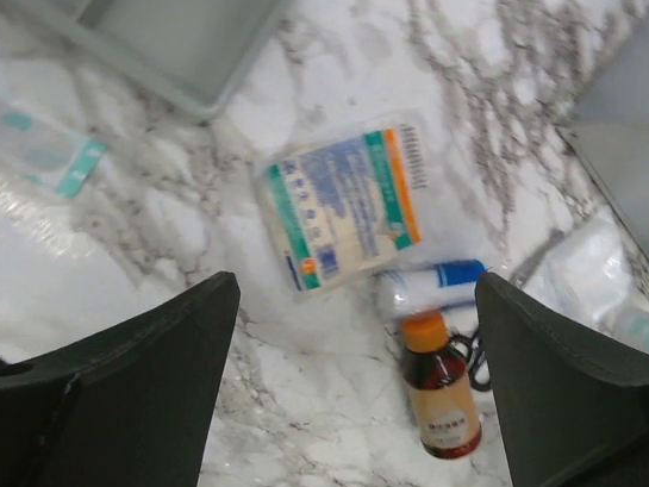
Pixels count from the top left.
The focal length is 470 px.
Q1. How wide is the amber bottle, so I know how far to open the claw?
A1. Looks like 41mm.

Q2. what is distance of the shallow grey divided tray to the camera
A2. Depth: 248mm.

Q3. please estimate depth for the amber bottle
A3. The amber bottle sits about 307mm away.

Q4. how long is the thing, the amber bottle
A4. around 102mm

